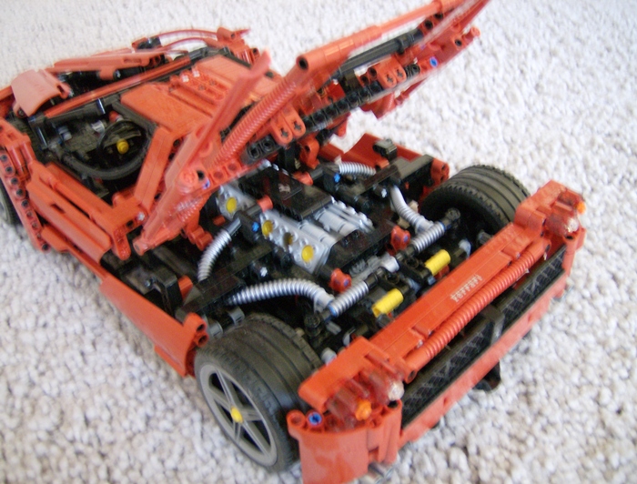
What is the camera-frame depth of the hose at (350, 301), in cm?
32.6
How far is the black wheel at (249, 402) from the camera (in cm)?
31.6
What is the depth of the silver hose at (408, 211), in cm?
39.1
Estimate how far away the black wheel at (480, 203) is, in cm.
40.7
